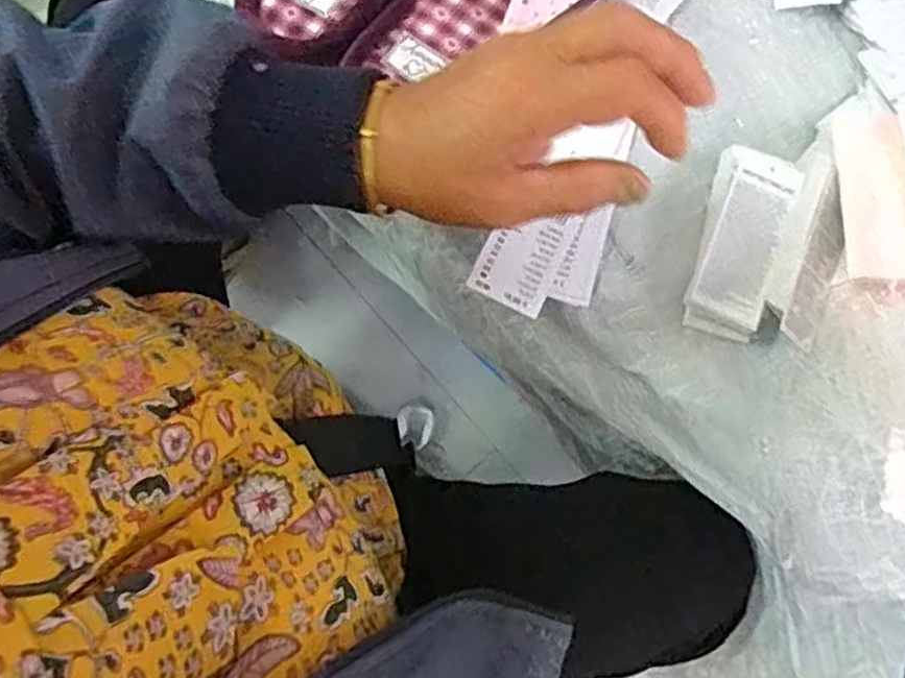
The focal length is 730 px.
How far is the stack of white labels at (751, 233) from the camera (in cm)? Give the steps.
Edges: (766, 153), (716, 337)
Real size: about 11.0 cm
Apparent size = sqrt((766 - 716)^2 + (337 - 153)^2) = 191 px
Distance = focal length * real size / apparent size = 730 * 11.0 / 191 = 42.0 cm
